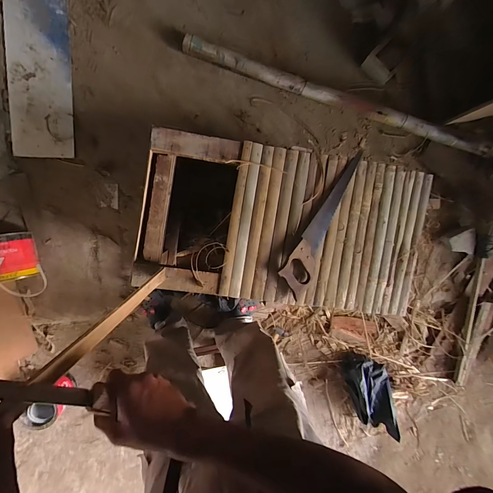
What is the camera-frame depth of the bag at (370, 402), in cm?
130.9
